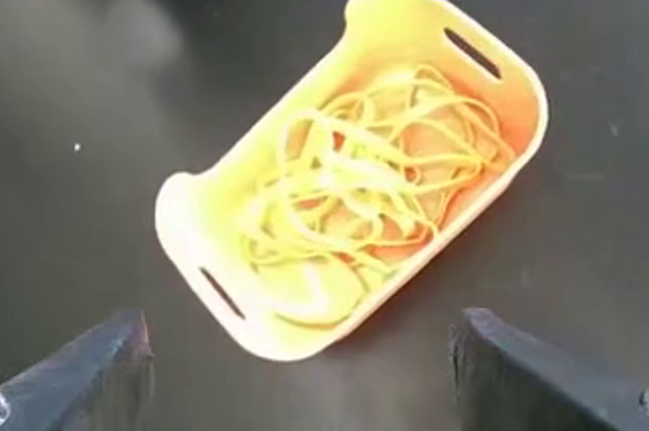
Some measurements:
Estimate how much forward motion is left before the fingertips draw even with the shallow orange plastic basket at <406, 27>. 21.6 cm
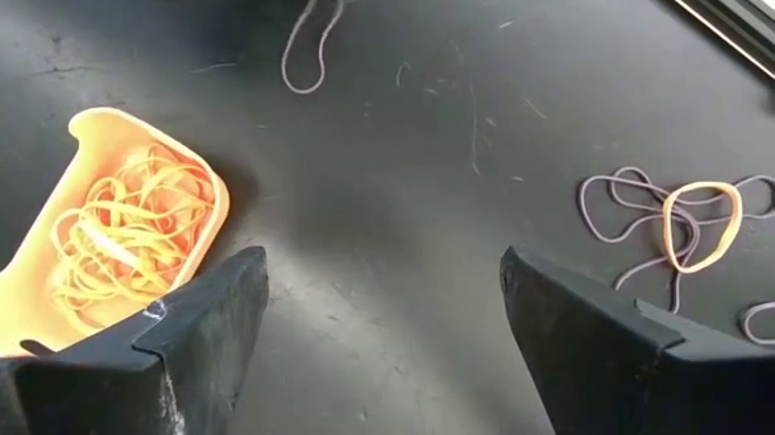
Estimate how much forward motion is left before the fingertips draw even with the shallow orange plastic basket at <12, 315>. 12.3 cm
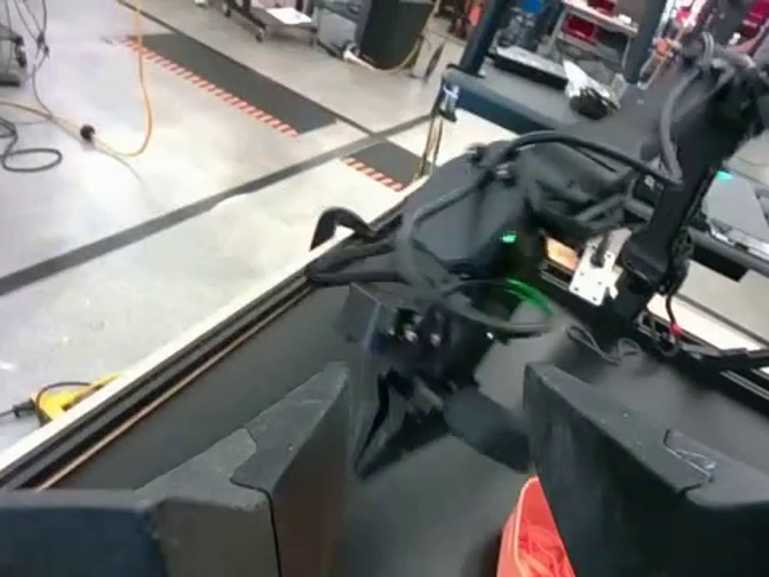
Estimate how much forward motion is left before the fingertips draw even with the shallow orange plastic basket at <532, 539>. 24.1 cm
